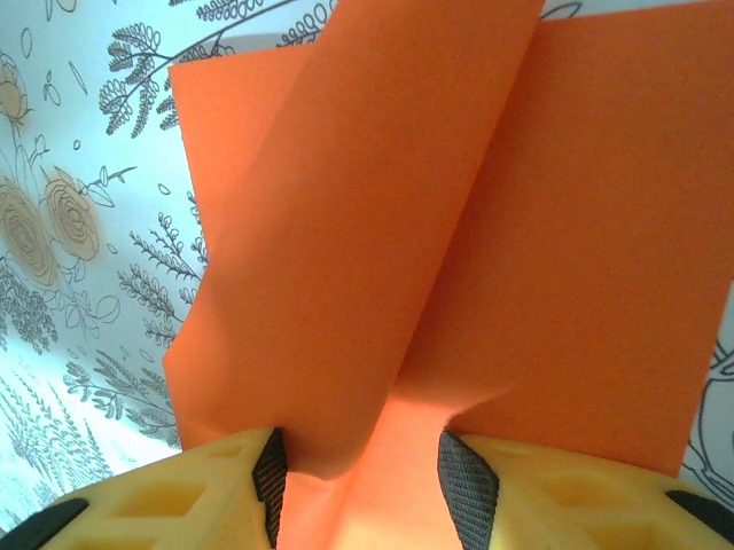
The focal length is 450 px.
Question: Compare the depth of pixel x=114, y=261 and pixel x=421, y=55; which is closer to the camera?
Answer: pixel x=421, y=55

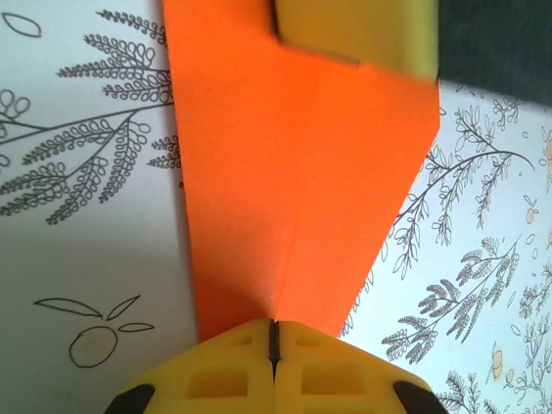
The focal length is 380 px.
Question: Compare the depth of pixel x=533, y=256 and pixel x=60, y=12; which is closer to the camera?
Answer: pixel x=60, y=12

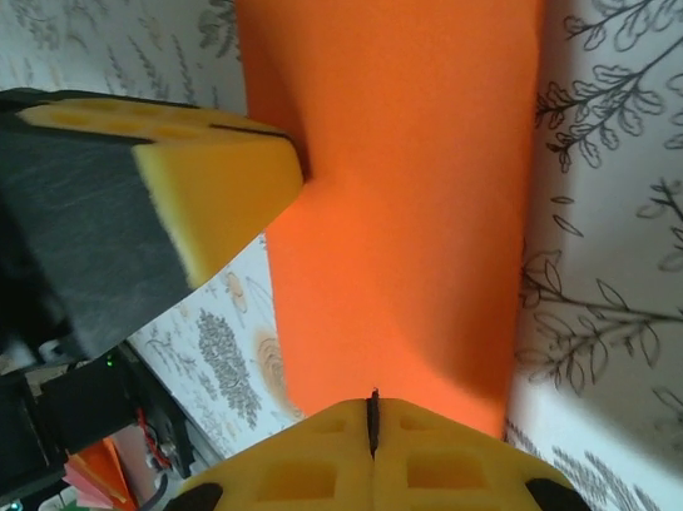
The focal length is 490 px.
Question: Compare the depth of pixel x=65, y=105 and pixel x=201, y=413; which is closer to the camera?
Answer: pixel x=65, y=105

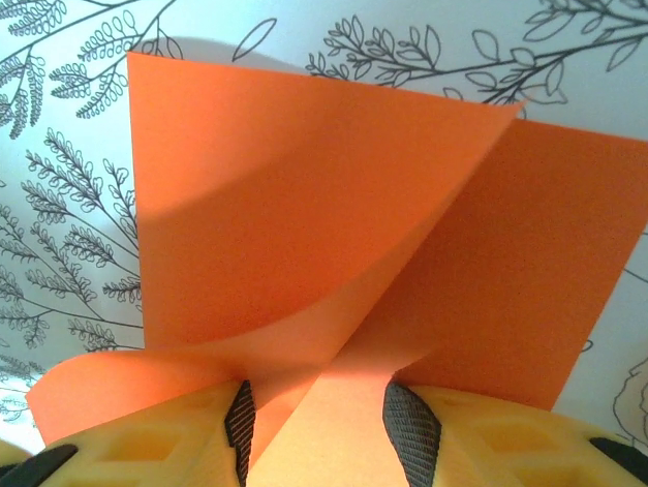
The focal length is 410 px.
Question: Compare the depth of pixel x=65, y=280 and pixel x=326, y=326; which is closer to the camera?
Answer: pixel x=326, y=326

